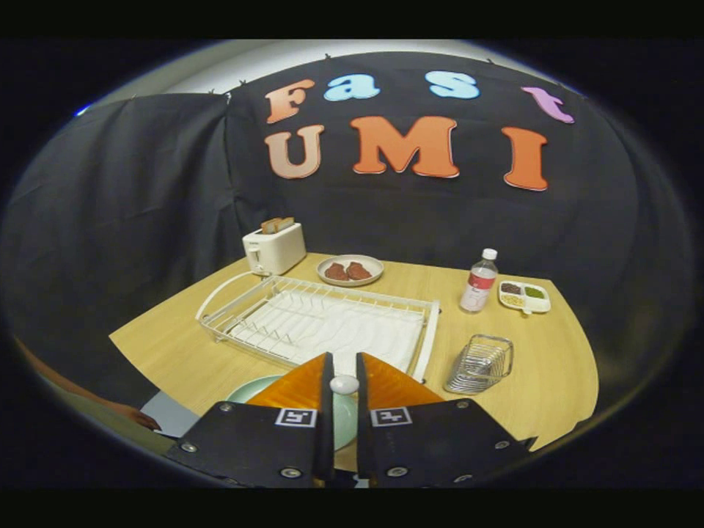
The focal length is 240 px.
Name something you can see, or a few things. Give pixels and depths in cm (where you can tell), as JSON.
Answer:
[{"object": "white dish rack", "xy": [317, 319], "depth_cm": 52.7}, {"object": "wire basket", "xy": [479, 364]}, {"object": "tabletop", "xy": [543, 381]}, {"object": "bottle", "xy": [478, 281], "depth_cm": 47.2}, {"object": "small dish", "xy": [349, 270], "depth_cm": 73.8}, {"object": "white toaster", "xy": [273, 248], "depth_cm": 68.9}]

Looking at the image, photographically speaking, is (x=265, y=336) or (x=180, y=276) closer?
(x=265, y=336)

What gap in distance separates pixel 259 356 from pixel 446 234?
2.264 ft

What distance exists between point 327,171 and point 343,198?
0.447 feet

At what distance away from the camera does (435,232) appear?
30.76 inches

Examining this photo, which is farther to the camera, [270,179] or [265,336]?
[270,179]

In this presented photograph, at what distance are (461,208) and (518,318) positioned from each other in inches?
16.82

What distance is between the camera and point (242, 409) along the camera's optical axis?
0.064m

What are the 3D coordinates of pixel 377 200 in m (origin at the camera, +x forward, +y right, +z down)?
(0.819, 0.091, -0.257)

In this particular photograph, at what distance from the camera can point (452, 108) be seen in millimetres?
554

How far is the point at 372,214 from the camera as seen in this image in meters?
0.853

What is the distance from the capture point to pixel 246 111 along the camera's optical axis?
82.3 cm

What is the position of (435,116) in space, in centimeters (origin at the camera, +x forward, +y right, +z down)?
(59.0, 27.1, -53.8)

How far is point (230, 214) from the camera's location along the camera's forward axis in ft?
3.495

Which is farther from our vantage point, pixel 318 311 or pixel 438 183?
pixel 438 183

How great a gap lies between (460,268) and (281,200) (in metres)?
0.797

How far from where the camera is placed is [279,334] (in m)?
0.478

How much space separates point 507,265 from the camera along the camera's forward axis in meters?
0.713
